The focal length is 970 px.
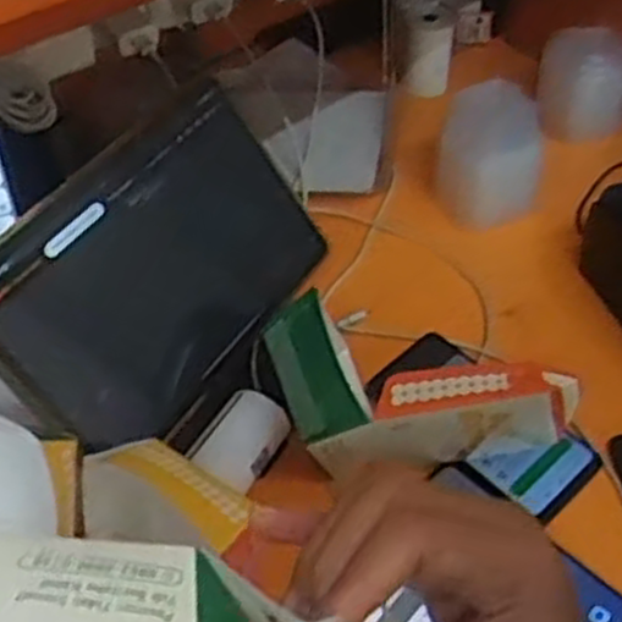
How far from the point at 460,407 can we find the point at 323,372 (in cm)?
9.0

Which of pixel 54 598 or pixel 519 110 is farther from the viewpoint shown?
pixel 519 110

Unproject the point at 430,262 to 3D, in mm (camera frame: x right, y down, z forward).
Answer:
(99, -41, 799)

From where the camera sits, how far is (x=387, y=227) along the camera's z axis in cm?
83.0

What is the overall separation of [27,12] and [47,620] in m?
0.276

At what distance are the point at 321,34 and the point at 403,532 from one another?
79.9cm

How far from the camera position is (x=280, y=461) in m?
0.683

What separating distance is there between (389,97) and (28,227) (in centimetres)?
43.3

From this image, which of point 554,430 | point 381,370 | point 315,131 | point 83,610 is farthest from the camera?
point 315,131

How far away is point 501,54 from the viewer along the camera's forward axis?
3.220 ft

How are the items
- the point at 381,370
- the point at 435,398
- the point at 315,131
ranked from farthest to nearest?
the point at 315,131, the point at 381,370, the point at 435,398

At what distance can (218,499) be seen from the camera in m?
0.563

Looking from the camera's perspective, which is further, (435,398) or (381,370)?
(381,370)

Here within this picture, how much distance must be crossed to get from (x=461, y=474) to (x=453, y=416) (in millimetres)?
98

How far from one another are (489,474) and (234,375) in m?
0.196

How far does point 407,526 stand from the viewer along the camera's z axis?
10.62 inches

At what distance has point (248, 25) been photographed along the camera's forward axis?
0.978m

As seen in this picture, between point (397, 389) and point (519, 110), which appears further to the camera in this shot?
point (519, 110)

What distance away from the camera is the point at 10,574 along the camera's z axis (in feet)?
0.835

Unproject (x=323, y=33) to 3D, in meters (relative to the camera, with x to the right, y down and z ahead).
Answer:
(0.013, -0.286, 0.989)

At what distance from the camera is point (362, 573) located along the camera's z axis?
265 mm

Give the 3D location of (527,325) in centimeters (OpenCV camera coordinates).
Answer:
(17.1, 1.2, 75.6)

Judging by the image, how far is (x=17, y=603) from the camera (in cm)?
24.7
